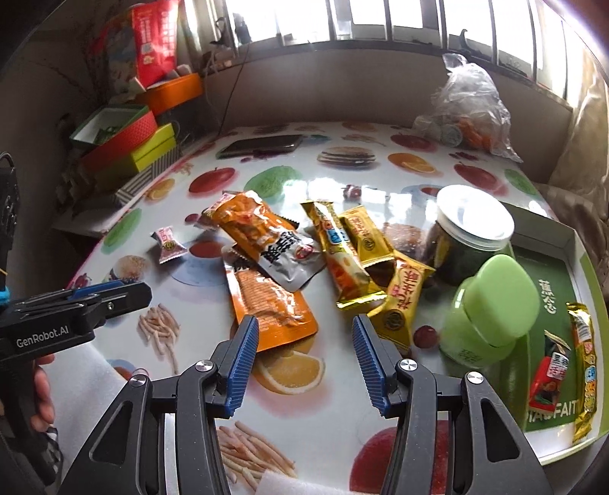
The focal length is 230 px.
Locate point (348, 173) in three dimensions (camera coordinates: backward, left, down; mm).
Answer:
(-307, -63, -119)

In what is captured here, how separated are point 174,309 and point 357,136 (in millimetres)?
431

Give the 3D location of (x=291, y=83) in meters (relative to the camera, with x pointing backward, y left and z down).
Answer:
(-0.484, 0.031, -0.457)

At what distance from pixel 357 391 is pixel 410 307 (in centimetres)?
6.6

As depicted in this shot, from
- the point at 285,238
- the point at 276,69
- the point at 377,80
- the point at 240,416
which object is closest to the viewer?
the point at 240,416

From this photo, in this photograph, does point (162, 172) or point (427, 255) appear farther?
point (162, 172)

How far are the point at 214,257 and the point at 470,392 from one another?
0.761 ft

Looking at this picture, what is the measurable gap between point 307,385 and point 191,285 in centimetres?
14.2

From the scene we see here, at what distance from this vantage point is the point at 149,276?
0.22 metres

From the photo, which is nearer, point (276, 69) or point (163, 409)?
point (163, 409)

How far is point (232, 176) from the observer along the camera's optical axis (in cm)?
35.2

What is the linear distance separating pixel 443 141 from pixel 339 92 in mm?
283

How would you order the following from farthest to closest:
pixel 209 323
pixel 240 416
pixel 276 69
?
1. pixel 276 69
2. pixel 209 323
3. pixel 240 416

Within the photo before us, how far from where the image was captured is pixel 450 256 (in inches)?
6.30

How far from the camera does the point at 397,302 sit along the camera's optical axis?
0.15 meters

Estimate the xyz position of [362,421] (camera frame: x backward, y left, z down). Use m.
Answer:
(-0.116, -0.036, 0.100)

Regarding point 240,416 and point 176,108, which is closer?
point 240,416

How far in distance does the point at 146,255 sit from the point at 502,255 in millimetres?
350

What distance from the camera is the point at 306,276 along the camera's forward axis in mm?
194

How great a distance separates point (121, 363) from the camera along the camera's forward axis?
0.15 metres

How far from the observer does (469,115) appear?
29.9cm

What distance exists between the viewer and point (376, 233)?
0.647 ft

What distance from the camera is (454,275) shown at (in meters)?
0.16
